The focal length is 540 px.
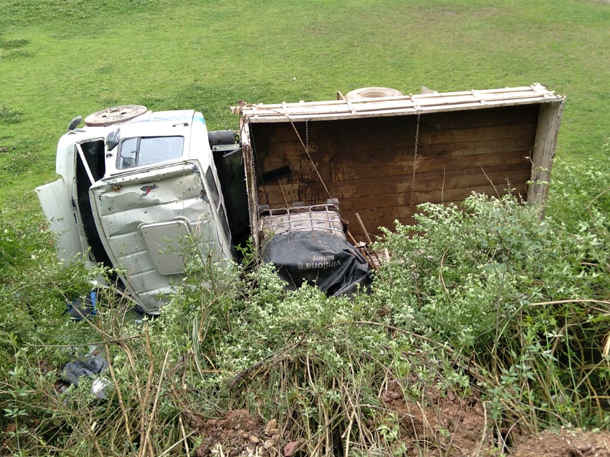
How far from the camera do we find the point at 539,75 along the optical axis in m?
11.2

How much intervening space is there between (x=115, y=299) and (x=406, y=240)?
2.06 m

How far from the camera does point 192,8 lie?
16925 millimetres

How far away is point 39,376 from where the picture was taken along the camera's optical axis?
285 centimetres

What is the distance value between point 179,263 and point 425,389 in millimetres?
2980

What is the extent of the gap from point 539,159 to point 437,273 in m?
3.17

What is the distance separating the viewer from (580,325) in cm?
282

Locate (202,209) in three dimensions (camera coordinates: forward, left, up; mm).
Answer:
(4871, 914, 168)

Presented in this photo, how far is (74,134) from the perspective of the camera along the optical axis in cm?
558

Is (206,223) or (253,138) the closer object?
(206,223)

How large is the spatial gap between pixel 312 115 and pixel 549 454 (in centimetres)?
407

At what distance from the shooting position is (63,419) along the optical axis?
9.45 feet

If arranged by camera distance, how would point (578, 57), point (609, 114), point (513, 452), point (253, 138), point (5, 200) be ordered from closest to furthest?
point (513, 452) < point (253, 138) < point (5, 200) < point (609, 114) < point (578, 57)

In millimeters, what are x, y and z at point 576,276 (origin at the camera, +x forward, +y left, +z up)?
(2819, -1451, -257)

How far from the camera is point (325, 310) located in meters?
3.24

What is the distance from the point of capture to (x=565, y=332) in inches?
111

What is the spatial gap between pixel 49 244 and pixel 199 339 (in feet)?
6.60

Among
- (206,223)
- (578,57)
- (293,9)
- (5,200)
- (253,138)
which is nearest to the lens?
(206,223)

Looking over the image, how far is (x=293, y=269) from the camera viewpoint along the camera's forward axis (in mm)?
4686

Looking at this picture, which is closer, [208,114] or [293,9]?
[208,114]

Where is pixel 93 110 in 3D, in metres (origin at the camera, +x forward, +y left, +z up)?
(10.65, 4.09, 2.28)

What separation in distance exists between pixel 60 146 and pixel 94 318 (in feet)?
8.17

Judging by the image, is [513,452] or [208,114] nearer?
[513,452]
